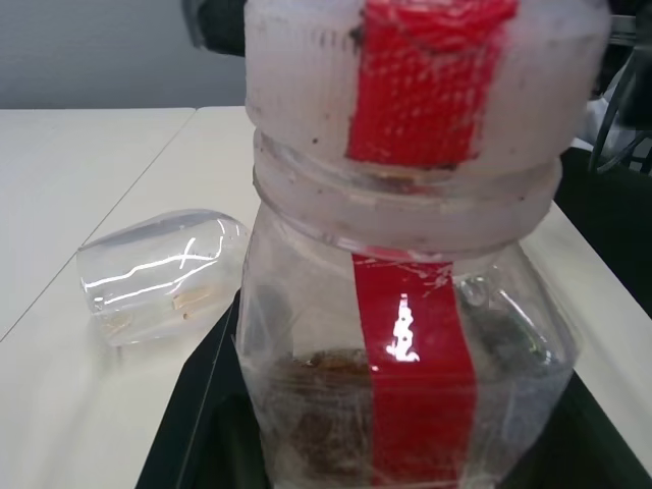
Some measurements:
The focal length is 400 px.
[INFO] Distance (the spot at pixel x=111, y=196, the spot at pixel x=167, y=352) (metres): 0.218
[INFO] measured depth of the spot at pixel x=13, y=371 (metres): 0.219
[INFO] depth reading for the spot at pixel x=141, y=335 (metres): 0.220
